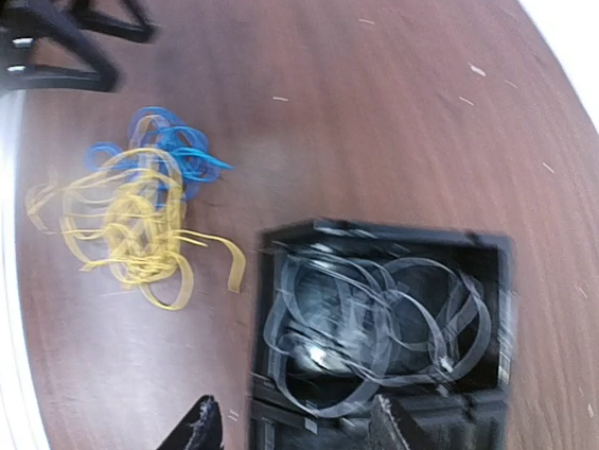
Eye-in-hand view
Query: Where along the depth axis is the spot at pixel column 198, row 358, counting from the camera?
(A) 0.387 meters (B) 0.267 meters (C) 0.184 meters
Result: B
Query: Distance of the spot at pixel column 551, row 277 from the lens?
(A) 0.306 meters (B) 0.192 meters (C) 0.774 meters (D) 0.487 meters
Result: A
Query: Which of the spot at pixel column 49, row 303 or the spot at pixel column 430, row 125 is the shorter distance from the camera?
(A) the spot at pixel column 49, row 303 (B) the spot at pixel column 430, row 125
Result: A
Query: Between the spot at pixel column 153, row 149 and the spot at pixel column 560, row 55, which is further from where the shot was taken?
(A) the spot at pixel column 560, row 55 (B) the spot at pixel column 153, row 149
Result: A
Query: From where this photo was taken, how far away is the spot at pixel column 67, row 225?
(A) 0.284 meters (B) 0.153 meters
Result: A
